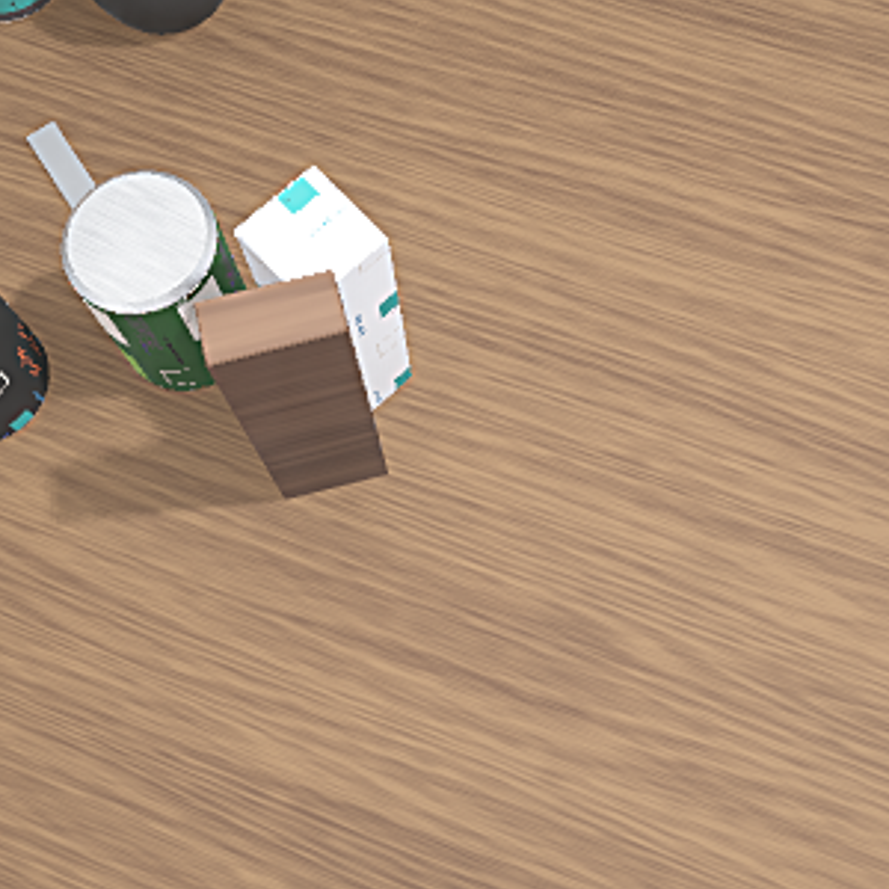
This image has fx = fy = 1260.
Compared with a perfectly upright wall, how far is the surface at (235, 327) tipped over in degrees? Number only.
90
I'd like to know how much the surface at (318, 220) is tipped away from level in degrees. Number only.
0
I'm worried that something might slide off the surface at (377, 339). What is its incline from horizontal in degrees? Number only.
90
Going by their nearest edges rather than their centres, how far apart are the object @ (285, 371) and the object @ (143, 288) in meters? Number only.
0.049
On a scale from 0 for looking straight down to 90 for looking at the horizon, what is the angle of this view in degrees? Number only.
18
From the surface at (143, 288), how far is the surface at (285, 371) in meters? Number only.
0.115
